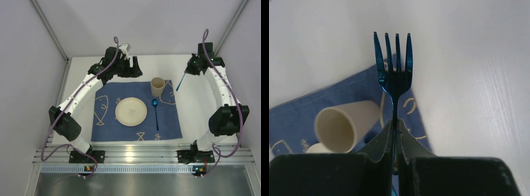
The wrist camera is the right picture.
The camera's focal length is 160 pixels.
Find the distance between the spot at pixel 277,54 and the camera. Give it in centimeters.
Around 45.3 centimeters.
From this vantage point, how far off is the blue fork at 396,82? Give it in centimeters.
Around 14.1 centimeters.
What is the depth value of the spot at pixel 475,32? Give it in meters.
Around 0.293 meters.
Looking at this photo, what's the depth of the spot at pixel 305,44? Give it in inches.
Around 16.4 inches.
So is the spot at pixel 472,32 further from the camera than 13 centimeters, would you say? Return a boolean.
True
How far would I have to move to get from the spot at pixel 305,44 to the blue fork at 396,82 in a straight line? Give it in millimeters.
Around 390 millimeters.
